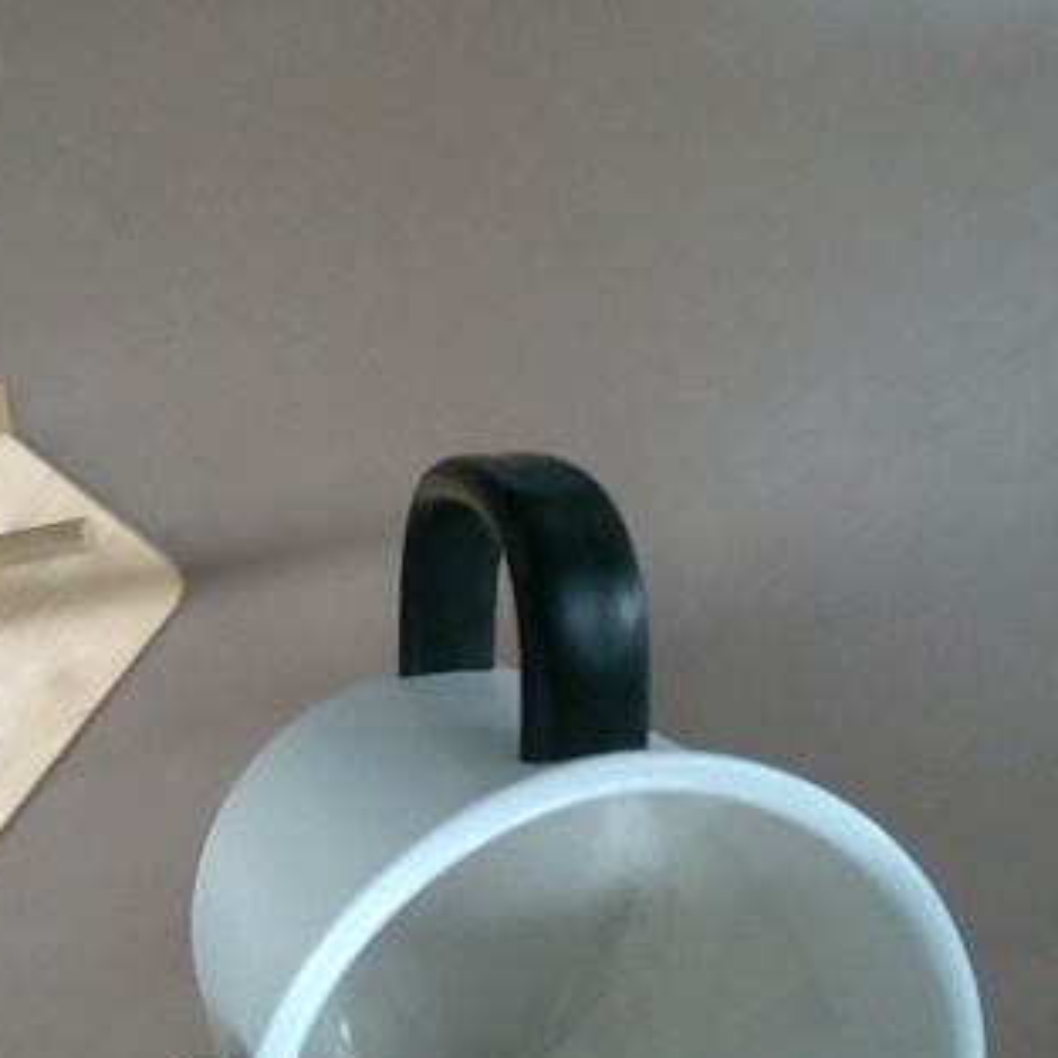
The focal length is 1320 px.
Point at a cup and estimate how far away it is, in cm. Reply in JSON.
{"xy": [640, 995], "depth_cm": 22.2}
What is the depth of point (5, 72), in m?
0.525
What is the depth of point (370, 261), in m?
0.540
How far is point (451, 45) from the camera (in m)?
0.542
